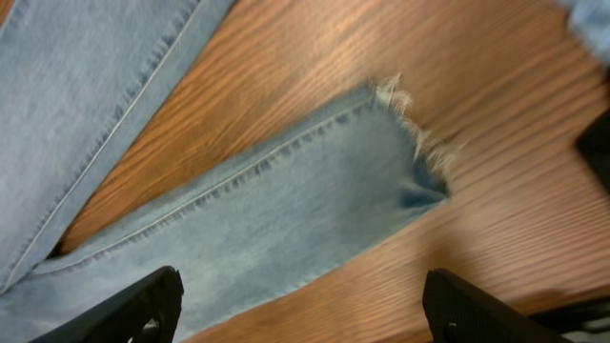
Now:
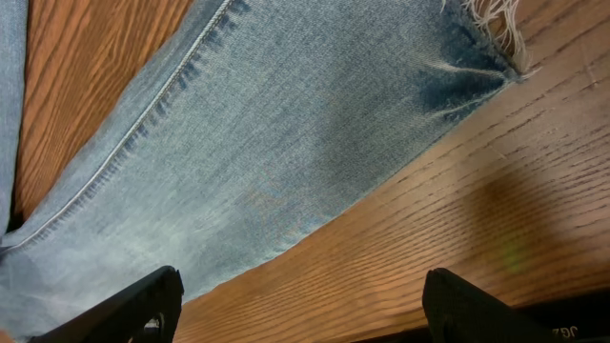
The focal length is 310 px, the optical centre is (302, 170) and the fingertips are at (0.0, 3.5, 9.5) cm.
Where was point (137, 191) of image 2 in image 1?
[190, 235]
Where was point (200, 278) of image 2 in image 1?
[223, 309]
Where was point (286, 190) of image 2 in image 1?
[310, 244]
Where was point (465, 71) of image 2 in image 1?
[424, 191]
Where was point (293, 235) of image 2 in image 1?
[309, 276]
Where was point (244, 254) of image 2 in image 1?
[267, 289]
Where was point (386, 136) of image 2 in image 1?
[379, 219]
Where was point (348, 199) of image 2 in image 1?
[352, 253]
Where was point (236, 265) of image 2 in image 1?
[259, 297]
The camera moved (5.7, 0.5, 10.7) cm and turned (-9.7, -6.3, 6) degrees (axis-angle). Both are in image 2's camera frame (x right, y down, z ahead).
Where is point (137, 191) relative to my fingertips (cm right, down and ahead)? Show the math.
Match in image 1: (190, 235)
Lens distortion: small
With the camera's turn undone = (190, 235) rotated by (9.7, 6.3, -6) degrees = (234, 189)
Disparity in x = 234 − 137 = 97 px
Pixels from centre = 234 − 302 = -68 px
Depth = (focal length × move right − pixels from centre × move ahead) ÷ disparity = (310 × 5.7 − (-68) × 10.7) ÷ 97 = (1767 − (-727.6)) ÷ 97 = 2494.6 ÷ 97 = 25.7 cm
Right of the camera = (x − centre x) × depth ÷ focal length = (137 − 302) × 25.7 ÷ 310 = -13.7 cm
Down from the camera = (y − centre y) × depth ÷ focal length = (191 − 170) × 25.7 ÷ 310 = 1.7 cm
Offset = (right, down, depth) − fingertips = (-13.7, 1.7, 25.7) − (0.0, 3.5, 9.5) = (-13.7, -1.8, 16.2) cm
Would the fingertips close on that exact spot? no
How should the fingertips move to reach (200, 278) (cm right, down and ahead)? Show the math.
Match in image 1: (223, 309)
Lens distortion: small
With the camera's turn undone = (223, 309) rotated by (9.7, 6.3, -6) degrees = (273, 253)
Disparity in x = 273 − 200 = 73 px
Pixels from centre = 273 − 302 = -29 px
Depth = (focal length × move right − pixels from centre × move ahead) ÷ disparity = (310 × 5.7 − (-29) × 10.7) ÷ 73 = (1767 − (-310.3)) ÷ 73 = 2077.3 ÷ 73 = 28.5 cm
Right of the camera = (x − centre x) × depth ÷ focal length = (200 − 302) × 28.5 ÷ 310 = -9.4 cm
Down from the camera = (y − centre y) × depth ÷ focal length = (278 − 170) × 28.5 ÷ 310 = 9.9 cm
Offset = (right, down, depth) − fingertips = (-9.4, 9.9, 28.5) − (0.0, 3.5, 9.5) = (-9.4, 6.4, 19.0) cm
Would the fingertips close on that exact spot? no
